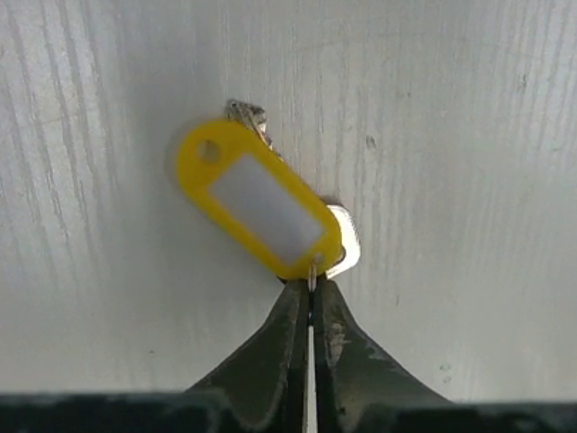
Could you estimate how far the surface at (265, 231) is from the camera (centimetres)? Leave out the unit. 14.5
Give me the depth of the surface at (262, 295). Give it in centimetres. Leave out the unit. 15.4
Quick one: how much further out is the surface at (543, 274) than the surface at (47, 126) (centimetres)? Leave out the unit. 4.1
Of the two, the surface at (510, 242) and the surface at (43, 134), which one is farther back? surface at (510, 242)
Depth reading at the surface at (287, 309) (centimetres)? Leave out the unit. 11.8
